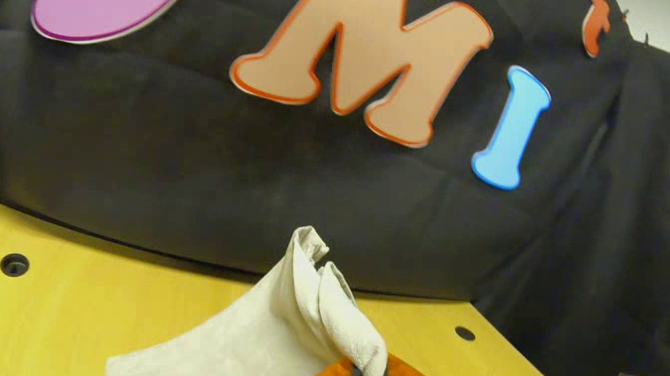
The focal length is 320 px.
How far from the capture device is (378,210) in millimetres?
481

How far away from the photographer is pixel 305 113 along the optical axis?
39.5 cm

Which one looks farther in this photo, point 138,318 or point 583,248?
point 583,248

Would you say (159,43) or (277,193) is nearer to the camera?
(159,43)

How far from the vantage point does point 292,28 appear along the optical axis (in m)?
0.335

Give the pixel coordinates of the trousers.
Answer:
(216, 373)

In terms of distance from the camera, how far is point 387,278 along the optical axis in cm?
53.6

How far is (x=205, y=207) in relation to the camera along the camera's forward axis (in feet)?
1.346

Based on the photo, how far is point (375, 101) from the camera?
0.413 m

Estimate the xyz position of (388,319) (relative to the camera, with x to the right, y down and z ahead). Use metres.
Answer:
(0.096, 0.282, 0.544)

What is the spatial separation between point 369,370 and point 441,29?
1.572 feet

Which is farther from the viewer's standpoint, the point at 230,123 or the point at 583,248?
the point at 583,248

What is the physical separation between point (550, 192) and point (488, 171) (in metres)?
0.245

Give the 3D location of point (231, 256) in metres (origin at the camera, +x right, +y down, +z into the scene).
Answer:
(-0.161, 0.114, 0.457)

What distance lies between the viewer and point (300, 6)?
0.325m

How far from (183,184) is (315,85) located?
0.220 meters

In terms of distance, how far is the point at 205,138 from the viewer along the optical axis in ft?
1.205

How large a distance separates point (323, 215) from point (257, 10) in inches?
13.01
